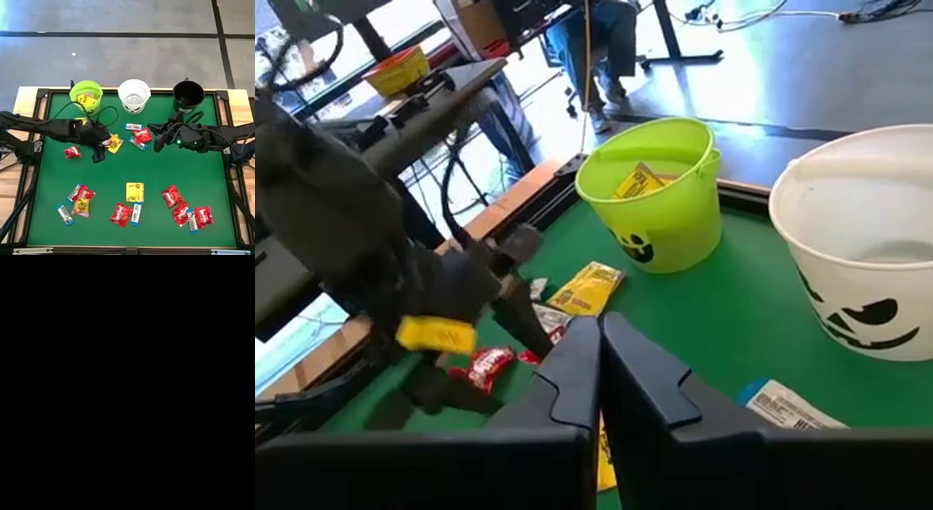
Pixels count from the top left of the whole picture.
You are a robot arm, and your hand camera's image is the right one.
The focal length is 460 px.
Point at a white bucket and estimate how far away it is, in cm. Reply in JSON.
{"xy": [889, 241], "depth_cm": 38.2}
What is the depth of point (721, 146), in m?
2.297
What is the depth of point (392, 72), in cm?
119.1
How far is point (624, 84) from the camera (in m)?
3.492
